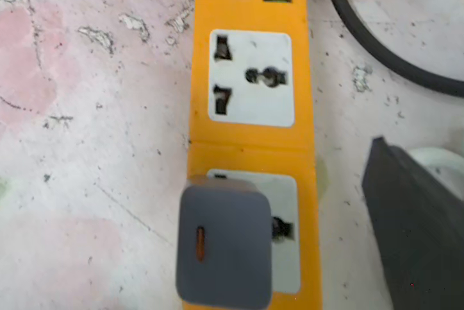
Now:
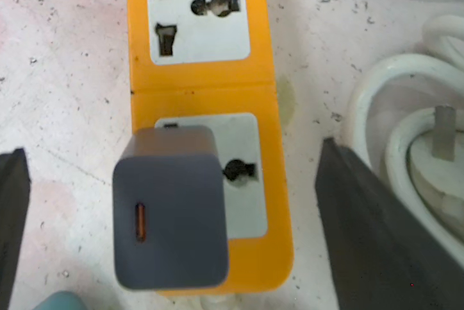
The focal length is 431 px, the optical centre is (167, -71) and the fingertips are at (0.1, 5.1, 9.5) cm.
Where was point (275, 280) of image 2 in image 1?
out of view
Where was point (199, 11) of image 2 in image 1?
[252, 80]
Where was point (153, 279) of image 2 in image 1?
[208, 296]
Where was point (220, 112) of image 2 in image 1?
[264, 171]
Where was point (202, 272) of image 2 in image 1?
[249, 298]
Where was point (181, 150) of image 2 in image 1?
[237, 189]
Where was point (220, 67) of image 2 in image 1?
[268, 131]
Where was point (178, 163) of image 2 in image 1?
[235, 198]
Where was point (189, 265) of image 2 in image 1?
[238, 290]
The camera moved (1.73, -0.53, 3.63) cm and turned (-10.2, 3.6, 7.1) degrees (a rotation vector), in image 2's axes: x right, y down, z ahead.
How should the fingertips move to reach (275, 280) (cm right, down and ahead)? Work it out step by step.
In image 1: out of view, so can't triangulate
Estimated depth ~ 13.1 cm
Right of the camera ~ 3.3 cm
Down from the camera ~ 10.0 cm
From the fingertips = (right, down, depth) - fingertips = (3.3, 10.0, 13.1) - (0.1, 5.1, 9.5) = (3.2, 4.9, 3.6) cm
Would closing now pinch that exact spot? no
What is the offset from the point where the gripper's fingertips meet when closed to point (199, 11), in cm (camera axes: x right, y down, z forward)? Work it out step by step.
In image 1: (252, 80)
Lens distortion: small
With the camera's turn undone = (252, 80) rotated by (10.2, -3.6, -7.1) degrees = (234, -12)
Shift in x = 234 - 199 = 35 px
Pixels from centre = 234 - 167 = 67 px
Depth = (focal length * move right - pixels from centre * move ahead) / shift = (431 * 1.73 - 67 * 3.63) / 35 = (745.63 - 243.21) / 35 = 502.42 / 35 = 14.4 cm
Right of the camera = (x - centre x) * depth / focal length = (199 - 167) * 14.4 / 431 = 1.1 cm
Down from the camera = (y - centre y) * depth / focal length = (11 - (-71)) * 14.4 / 431 = 2.7 cm
From the fingertips = (right, down, depth) - fingertips = (1.1, 2.7, 14.4) - (0.1, 5.1, 9.5) = (1.0, -2.4, 4.9) cm
Would closing now pinch that exact spot? no
